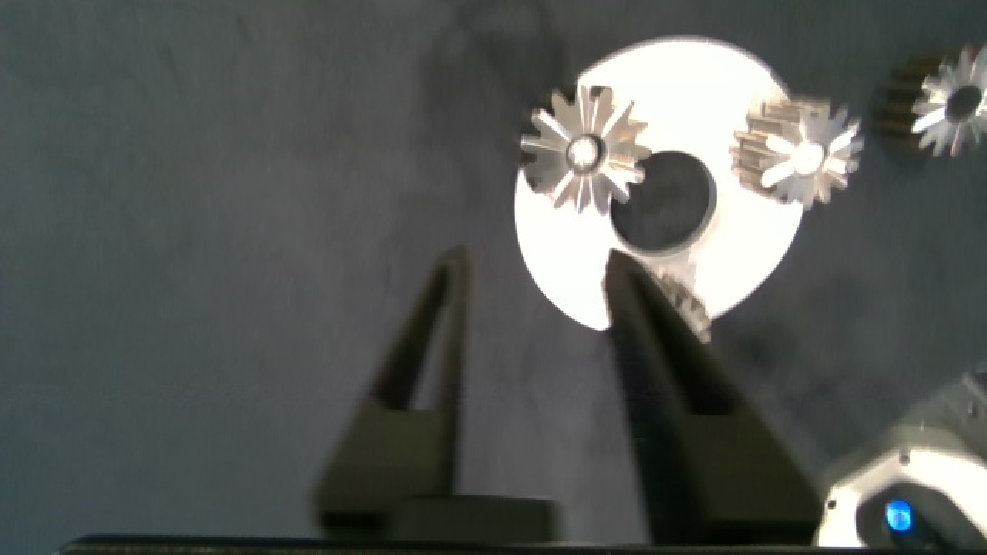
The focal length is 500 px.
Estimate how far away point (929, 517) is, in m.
0.356
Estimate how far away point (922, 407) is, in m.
0.295
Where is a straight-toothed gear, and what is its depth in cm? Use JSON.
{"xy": [588, 153], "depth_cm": 18.8}
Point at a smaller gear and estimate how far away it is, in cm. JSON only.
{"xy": [799, 144], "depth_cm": 19.2}
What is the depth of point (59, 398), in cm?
26.1
